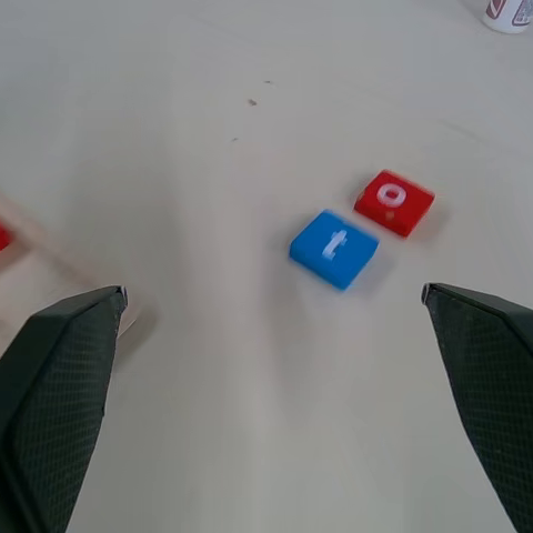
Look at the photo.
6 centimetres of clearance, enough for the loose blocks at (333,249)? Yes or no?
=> Yes.
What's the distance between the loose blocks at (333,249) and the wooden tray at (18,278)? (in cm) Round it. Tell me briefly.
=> That's roughly 15 centimetres.
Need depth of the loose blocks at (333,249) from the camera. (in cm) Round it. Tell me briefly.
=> 21 centimetres from the camera.
